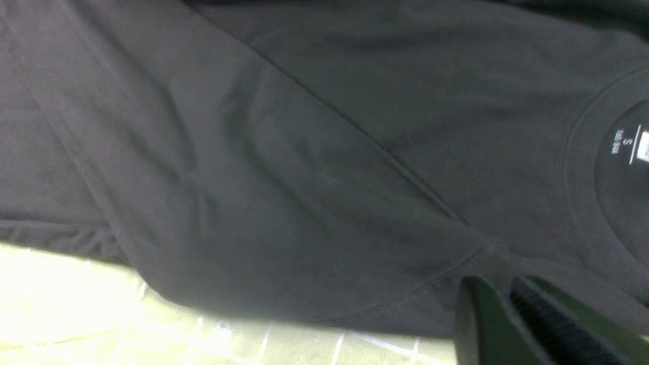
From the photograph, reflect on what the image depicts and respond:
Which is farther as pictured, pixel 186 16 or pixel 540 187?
pixel 186 16

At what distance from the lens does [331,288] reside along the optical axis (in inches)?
12.34

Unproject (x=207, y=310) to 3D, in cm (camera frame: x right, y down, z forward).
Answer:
(-8.7, 8.3, 31.9)

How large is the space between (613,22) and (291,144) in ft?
0.859

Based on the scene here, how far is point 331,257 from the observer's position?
1.048 ft

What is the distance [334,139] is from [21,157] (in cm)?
24.5

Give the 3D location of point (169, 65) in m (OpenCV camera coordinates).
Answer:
(-0.132, -0.101, 0.371)

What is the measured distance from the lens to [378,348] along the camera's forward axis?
30.5 cm

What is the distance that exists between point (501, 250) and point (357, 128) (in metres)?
0.134

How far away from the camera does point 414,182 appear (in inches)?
12.91

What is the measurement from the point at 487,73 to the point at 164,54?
25.5 centimetres

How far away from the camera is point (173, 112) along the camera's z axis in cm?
35.9

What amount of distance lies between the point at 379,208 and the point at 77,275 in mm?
223

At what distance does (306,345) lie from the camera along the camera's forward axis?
1.016ft

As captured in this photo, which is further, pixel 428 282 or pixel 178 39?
pixel 178 39

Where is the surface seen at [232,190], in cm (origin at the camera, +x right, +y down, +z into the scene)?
(-7.4, 0.0, 33.8)

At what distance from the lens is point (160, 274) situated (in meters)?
0.326

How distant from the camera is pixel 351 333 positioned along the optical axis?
309 mm

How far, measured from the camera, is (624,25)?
34.9cm

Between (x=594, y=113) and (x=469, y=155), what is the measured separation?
94 millimetres
